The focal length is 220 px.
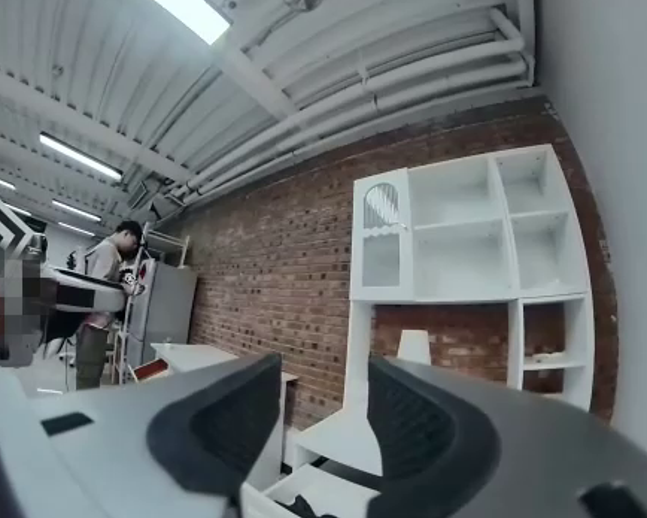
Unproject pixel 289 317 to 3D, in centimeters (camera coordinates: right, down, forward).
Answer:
(-25.2, 44.2, 167.4)

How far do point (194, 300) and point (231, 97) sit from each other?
2326 millimetres

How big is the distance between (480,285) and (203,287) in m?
2.699

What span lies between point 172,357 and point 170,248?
7.359ft

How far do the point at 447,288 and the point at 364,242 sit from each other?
49.1cm

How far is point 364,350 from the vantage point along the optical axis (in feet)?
3.809

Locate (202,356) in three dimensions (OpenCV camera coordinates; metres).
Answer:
(-1.022, 0.830, 1.704)

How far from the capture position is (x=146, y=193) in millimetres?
3157

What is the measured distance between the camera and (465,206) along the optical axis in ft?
3.578

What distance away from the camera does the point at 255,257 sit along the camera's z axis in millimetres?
2078

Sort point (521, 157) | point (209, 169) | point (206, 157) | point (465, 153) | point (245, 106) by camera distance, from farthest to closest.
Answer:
point (206, 157) > point (209, 169) > point (245, 106) > point (465, 153) > point (521, 157)

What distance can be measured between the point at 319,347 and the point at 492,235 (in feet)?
4.000

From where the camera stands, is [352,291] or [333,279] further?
[333,279]

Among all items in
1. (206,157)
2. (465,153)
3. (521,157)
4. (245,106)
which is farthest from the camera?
(206,157)

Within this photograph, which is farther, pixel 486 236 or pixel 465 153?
pixel 465 153

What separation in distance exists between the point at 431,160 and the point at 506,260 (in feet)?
2.830

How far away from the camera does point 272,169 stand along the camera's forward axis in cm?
227.8

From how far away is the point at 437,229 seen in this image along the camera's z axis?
965mm

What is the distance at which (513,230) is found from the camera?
86.5cm

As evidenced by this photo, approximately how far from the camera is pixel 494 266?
0.957m

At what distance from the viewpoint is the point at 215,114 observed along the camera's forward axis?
196.4 cm

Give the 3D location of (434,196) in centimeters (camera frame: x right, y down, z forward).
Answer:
(64.3, -35.7, 119.6)

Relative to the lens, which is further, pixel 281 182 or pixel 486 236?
pixel 281 182
